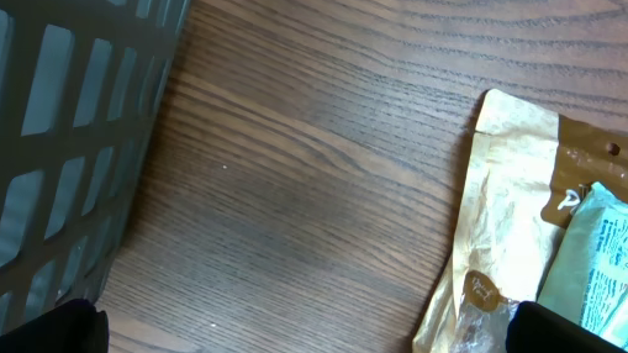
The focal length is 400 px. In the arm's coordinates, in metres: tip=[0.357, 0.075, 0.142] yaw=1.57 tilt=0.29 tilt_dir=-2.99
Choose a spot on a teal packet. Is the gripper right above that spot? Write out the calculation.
Teal packet: at (615, 282)
Spot straight below the gripper: (303, 197)
Offset right in the image ≈ 0.153 m
Offset up in the image ≈ -0.029 m
Image right, in the arm's axes = (cos(yaw), sin(yaw)) = (cos(1.57), sin(1.57)) = (0.001, 1.000)
Image up, in the arm's axes = (-sin(yaw), cos(yaw)) = (-1.000, 0.001)
Move = offset right × image right + offset up × image up = 0.153 × (0.001, 1.000) + (-0.029) × (-1.000, 0.001) = (0.029, 0.153) m
Target = tip + move = (0.357, 0.075) + (0.029, 0.153) = (0.386, 0.228) m
Length of the move = √(0.029² + 0.153²) = 0.156 m
Lined up (within 0.02 m)? 0.156 ≥ 0.02, so no
